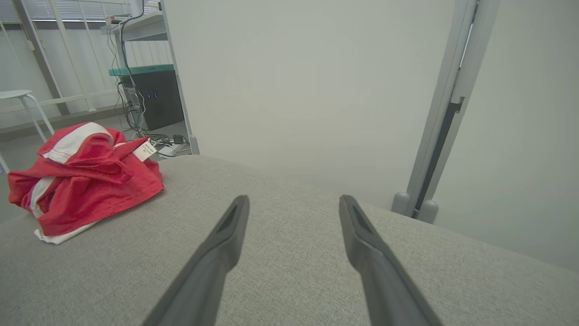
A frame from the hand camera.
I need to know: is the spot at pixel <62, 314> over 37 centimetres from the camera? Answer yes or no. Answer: No
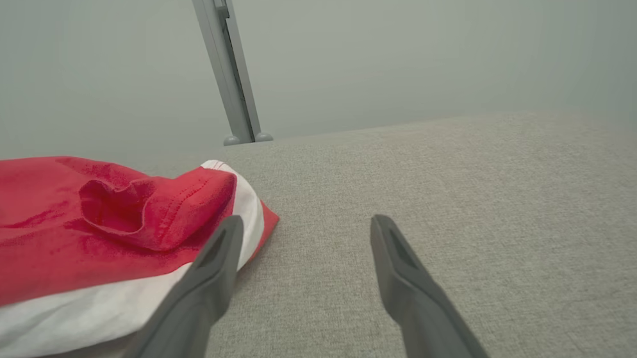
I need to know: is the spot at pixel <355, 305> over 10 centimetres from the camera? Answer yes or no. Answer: Yes
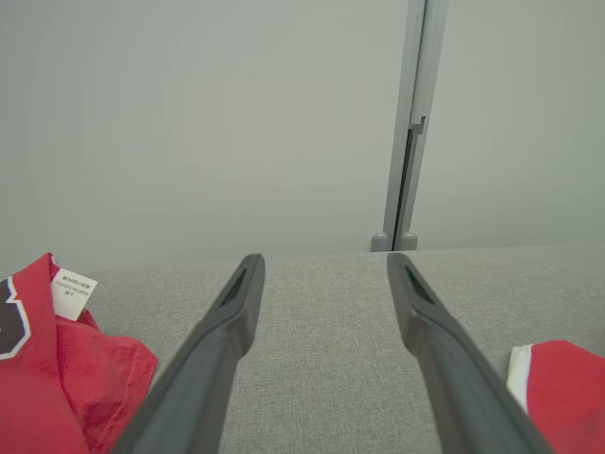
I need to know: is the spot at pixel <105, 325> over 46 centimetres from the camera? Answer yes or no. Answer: No
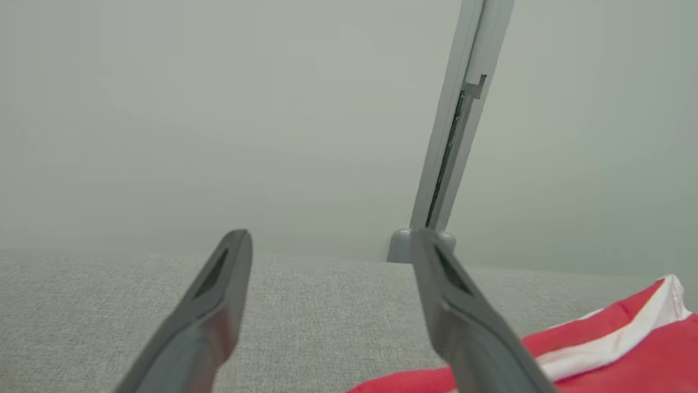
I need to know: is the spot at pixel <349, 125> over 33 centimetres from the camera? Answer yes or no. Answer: Yes
